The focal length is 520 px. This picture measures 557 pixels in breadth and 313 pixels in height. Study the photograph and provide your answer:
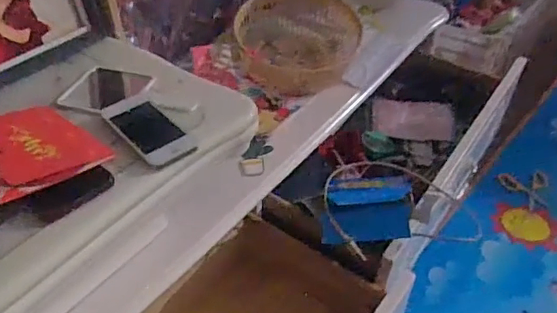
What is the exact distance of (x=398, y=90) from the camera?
3.288ft

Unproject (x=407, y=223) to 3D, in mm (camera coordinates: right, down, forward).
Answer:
(161, 84, 664)

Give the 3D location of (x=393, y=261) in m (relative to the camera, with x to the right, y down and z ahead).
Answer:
(0.143, 0.131, 0.657)

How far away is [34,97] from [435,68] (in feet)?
2.226

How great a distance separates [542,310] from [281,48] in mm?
647

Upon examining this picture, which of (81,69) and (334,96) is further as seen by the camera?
(334,96)

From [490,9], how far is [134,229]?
109.2cm

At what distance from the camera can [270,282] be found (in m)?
0.724

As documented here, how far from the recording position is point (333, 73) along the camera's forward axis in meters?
0.867

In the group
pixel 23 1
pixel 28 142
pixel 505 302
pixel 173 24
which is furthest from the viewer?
pixel 505 302

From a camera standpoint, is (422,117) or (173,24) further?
(422,117)

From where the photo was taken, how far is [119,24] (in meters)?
0.719

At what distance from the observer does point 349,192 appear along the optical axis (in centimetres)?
70.9

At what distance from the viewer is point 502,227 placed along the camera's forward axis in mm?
1075

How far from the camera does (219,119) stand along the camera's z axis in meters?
0.589

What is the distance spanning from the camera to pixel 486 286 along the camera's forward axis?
3.241ft

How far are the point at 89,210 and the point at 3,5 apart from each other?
0.302m

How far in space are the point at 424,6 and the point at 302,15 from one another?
0.285 m

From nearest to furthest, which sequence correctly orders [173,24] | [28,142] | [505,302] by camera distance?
[28,142] → [173,24] → [505,302]

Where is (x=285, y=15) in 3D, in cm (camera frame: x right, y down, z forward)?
(1.2, -24.3, 90.7)

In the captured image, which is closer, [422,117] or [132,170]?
[132,170]

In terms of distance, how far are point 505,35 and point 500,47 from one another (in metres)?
0.027

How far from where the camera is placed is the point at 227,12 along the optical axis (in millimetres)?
881
